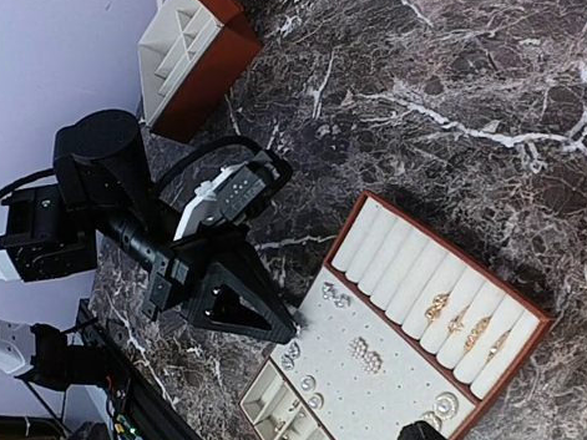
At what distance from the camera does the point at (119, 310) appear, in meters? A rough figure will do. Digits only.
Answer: 0.61
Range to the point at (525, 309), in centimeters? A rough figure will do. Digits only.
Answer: 20
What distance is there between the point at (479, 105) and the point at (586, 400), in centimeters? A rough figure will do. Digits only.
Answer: 20
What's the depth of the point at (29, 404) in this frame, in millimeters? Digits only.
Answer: 697
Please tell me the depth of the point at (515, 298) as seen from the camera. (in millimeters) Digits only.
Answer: 208
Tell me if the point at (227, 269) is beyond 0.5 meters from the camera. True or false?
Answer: False.
